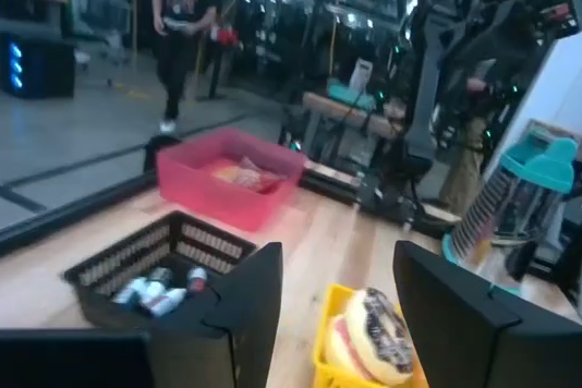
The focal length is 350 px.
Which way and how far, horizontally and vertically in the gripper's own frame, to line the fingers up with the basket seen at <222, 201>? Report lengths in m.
The gripper should go 0.141 m left and 0.129 m down.
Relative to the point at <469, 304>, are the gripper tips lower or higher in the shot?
The gripper tips are higher in the shot.
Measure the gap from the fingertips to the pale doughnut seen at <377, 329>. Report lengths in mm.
That's about 208 mm.
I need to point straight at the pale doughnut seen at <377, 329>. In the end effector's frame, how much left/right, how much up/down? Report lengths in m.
Move 0.044 m right and 0.148 m down.
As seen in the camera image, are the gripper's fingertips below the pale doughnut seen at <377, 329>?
No.
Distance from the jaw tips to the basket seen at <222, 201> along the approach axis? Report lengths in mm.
The basket seen at <222, 201> is 385 mm ahead.
